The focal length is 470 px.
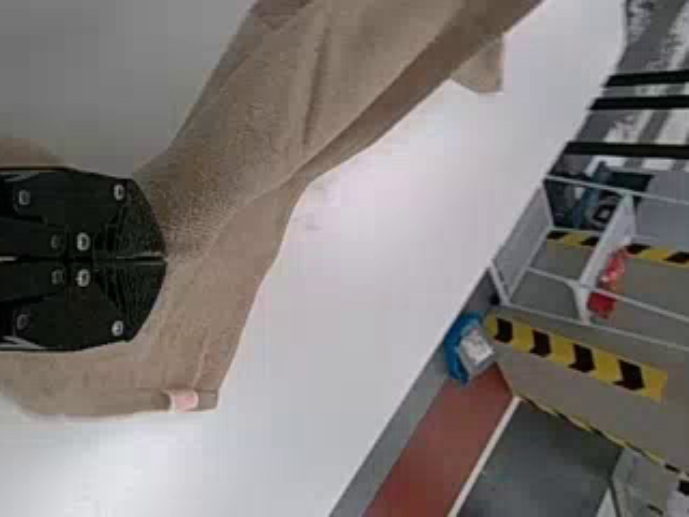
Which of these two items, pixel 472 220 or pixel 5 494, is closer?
pixel 5 494

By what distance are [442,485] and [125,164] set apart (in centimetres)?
272.5

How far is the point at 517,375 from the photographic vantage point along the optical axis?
8.747 feet

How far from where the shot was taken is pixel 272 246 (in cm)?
38.3

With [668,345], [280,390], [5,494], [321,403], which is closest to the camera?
[5,494]

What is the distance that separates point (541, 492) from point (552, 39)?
162.22 inches

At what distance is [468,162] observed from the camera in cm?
59.5

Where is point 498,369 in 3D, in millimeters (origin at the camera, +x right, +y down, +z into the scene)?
(888, 643, 2754)

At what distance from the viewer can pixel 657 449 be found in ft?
7.63

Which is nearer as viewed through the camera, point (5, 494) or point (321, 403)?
point (5, 494)

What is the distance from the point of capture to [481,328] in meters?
2.28

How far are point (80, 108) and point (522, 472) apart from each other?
3.87 meters

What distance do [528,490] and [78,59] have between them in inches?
164.30

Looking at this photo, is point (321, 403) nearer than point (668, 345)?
Yes

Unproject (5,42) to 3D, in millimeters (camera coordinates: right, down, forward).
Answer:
(-189, -121, 248)

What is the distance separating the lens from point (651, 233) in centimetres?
236.0

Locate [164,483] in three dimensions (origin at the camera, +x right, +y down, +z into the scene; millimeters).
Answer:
(-151, 189, 384)

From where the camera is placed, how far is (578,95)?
77.7 cm

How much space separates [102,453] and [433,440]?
229.2cm

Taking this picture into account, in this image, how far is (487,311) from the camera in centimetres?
246.3

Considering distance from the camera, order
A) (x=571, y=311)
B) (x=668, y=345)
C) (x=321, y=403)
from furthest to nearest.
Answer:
(x=571, y=311) > (x=668, y=345) > (x=321, y=403)

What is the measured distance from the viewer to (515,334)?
7.723 feet

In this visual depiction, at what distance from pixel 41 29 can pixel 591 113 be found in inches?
128.04
